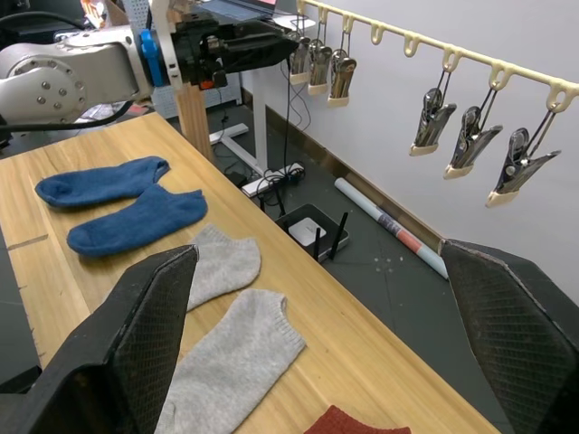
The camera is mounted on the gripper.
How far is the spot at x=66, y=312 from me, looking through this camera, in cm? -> 37.5 cm
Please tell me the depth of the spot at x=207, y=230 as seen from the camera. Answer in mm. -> 470 mm
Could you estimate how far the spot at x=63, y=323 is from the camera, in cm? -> 36.5 cm
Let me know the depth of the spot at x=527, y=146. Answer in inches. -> 10.4 in
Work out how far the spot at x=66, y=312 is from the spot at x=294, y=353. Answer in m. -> 0.246 m
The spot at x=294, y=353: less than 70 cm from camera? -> yes
